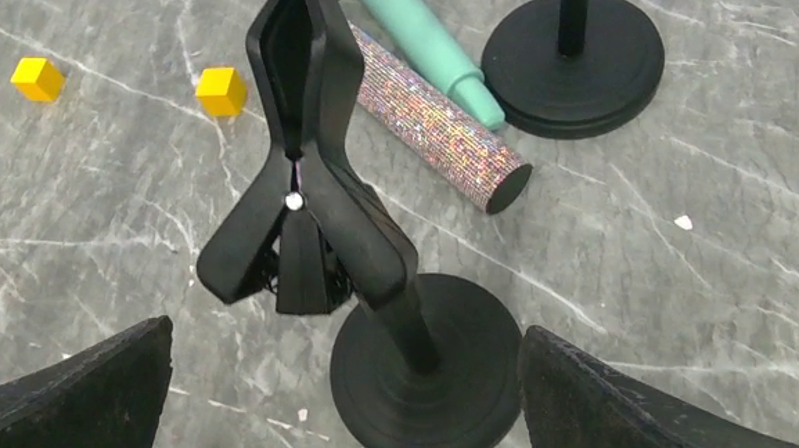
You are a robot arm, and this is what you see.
<question>In a straight line, how far is the mint-teal microphone at column 399, row 8 from the fingertips in cm? Number only.</question>
<answer>32.9</answer>
<question>In a straight line, how far is the clip stand at column 302, row 166 from the fingertips in cm? Number only.</question>
<answer>4.4</answer>
